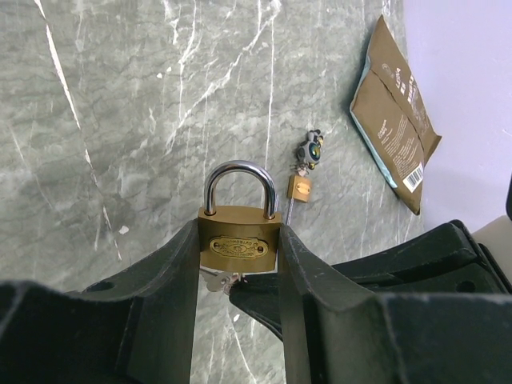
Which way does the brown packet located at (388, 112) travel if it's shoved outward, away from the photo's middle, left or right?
right

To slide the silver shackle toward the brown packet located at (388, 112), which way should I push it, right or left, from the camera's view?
right

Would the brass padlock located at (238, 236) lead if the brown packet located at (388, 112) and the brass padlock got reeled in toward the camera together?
yes

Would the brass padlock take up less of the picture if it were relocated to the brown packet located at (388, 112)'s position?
yes

